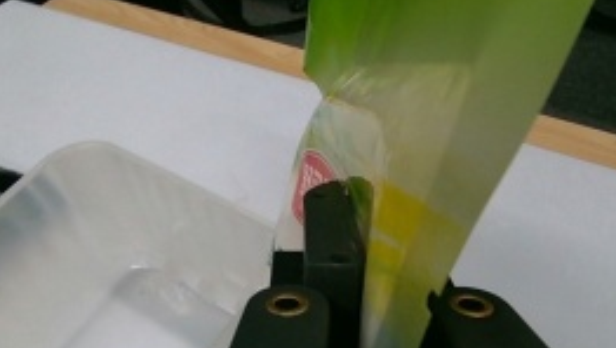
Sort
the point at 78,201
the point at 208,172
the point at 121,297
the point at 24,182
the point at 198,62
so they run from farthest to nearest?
the point at 198,62
the point at 208,172
the point at 121,297
the point at 78,201
the point at 24,182

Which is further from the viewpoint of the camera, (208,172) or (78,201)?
(208,172)

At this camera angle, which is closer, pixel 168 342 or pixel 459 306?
pixel 459 306

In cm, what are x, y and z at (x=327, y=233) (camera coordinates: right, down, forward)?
(0.4, 1.1, 9.4)

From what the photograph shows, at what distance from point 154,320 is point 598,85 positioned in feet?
4.67

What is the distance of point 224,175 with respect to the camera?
0.35 metres

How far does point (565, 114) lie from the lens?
1304mm

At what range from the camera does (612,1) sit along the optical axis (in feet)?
5.34

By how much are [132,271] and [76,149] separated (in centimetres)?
9.2

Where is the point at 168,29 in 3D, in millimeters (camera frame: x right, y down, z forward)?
(-133, -137, 495)

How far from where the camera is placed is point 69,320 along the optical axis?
0.28 meters

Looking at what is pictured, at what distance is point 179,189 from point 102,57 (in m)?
0.28

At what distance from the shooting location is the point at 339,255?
87 millimetres

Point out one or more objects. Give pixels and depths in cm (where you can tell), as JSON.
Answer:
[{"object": "green-and-white pouch", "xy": [443, 102]}, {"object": "tub", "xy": [22, 313], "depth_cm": 24.6}]

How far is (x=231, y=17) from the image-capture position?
59.23 inches

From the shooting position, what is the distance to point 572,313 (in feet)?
0.86

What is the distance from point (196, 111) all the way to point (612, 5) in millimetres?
1666

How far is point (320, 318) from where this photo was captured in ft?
0.23
